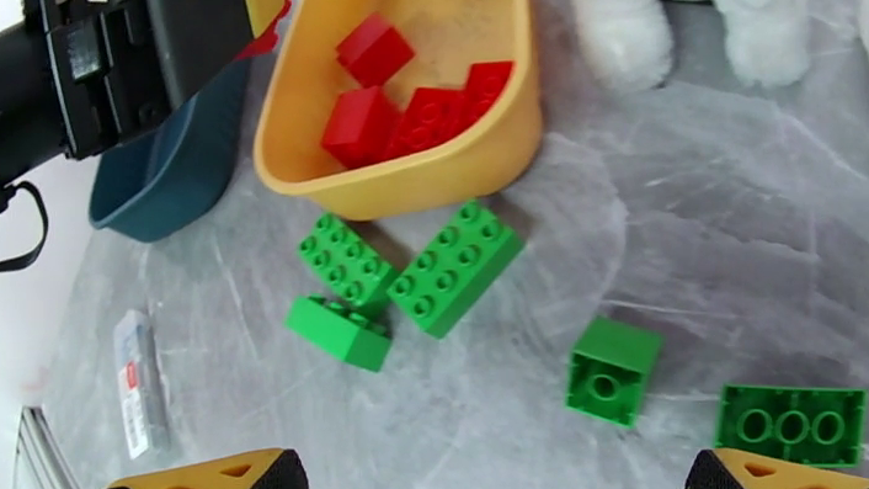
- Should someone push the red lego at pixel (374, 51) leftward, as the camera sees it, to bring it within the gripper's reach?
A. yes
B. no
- B
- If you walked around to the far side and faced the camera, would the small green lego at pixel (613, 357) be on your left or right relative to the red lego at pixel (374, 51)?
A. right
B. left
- B
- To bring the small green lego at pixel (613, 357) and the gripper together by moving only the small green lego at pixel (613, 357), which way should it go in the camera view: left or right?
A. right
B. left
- B
